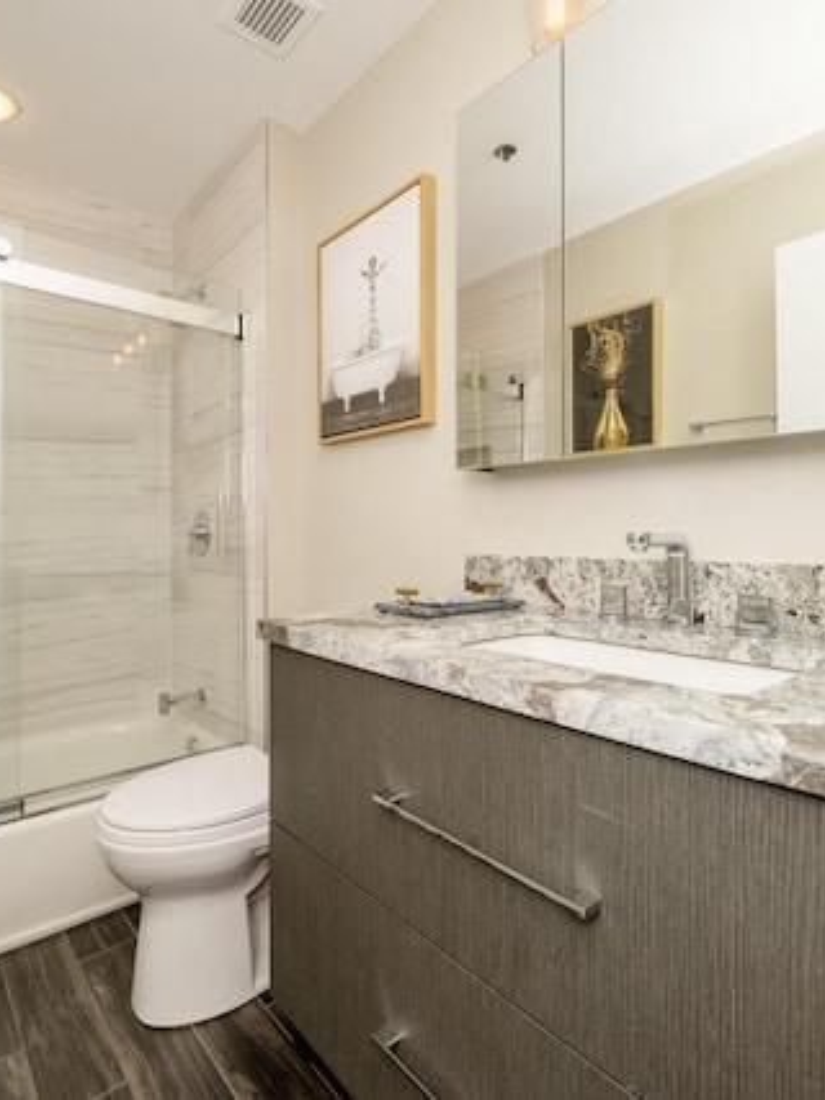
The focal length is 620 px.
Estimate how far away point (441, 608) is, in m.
1.249
